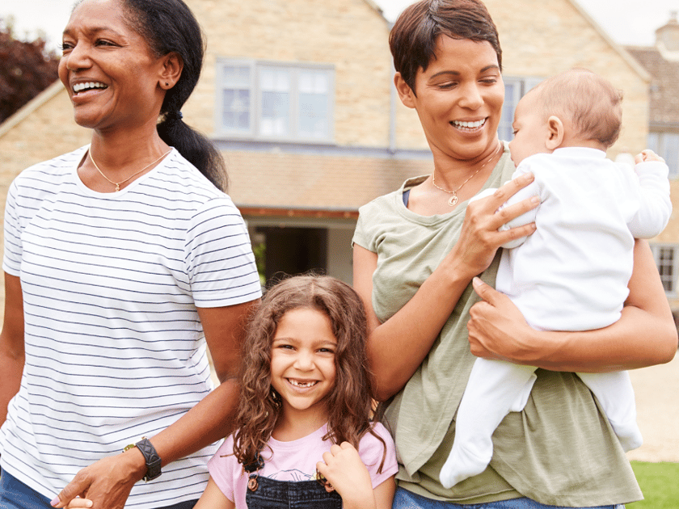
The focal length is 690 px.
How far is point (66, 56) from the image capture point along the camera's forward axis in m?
1.75

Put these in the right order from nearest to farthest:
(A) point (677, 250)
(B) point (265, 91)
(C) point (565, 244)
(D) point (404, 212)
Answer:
(C) point (565, 244) < (D) point (404, 212) < (B) point (265, 91) < (A) point (677, 250)

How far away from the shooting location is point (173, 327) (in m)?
1.73

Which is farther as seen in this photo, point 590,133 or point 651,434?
point 651,434

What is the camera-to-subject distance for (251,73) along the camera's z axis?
1341 cm

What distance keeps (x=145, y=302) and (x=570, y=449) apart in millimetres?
1030

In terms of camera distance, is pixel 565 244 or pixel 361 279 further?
pixel 361 279

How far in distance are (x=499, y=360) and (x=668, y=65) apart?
926 inches

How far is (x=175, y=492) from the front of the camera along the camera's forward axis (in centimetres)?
177

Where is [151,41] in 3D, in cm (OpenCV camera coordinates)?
(-48, -55, 176)

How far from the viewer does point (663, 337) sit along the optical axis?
4.63ft

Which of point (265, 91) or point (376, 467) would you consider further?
point (265, 91)

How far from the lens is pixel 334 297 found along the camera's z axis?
1.82 meters

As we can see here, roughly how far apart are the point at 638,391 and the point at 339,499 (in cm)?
1044

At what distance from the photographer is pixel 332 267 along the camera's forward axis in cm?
1614

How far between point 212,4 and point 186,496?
42.8 feet

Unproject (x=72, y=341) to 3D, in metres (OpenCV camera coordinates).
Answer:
(-0.68, 0.22, 1.73)

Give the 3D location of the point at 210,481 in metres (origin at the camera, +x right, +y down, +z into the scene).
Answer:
(-0.34, 0.60, 1.79)

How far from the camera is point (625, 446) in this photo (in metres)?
1.51

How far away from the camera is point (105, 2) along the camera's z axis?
1.73m

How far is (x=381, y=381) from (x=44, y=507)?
3.09ft

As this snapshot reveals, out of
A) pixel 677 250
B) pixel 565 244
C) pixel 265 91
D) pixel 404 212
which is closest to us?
pixel 565 244

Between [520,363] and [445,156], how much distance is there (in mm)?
577
